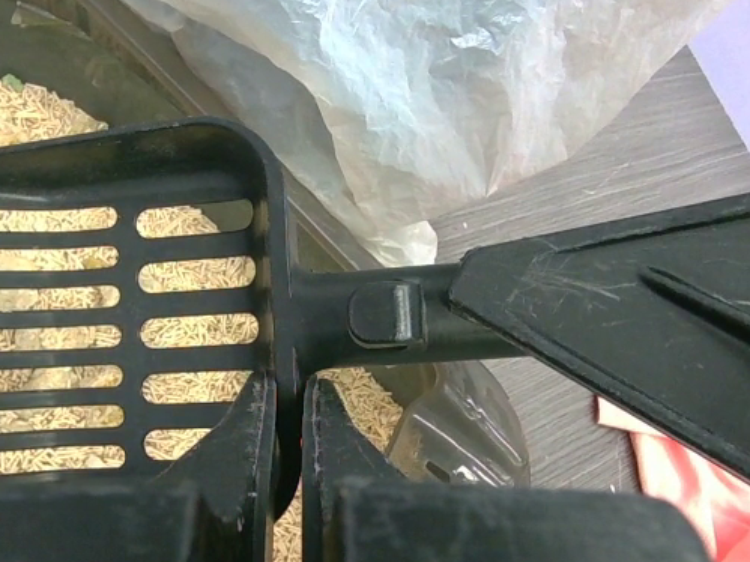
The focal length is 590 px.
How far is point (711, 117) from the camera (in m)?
0.55
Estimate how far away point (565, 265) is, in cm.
11.5
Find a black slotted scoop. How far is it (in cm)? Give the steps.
Pixel: (205, 163)
Edge pixels: (63, 140), (79, 444)
Size in the image = √((79 - 63)² + (444 - 140)²) = 304 px
Real size ≈ 7.9 cm
Distance from the camera = focal length × real size / size in the image = 590 × 7.9 / 304 = 15.3 cm
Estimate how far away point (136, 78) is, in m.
0.26
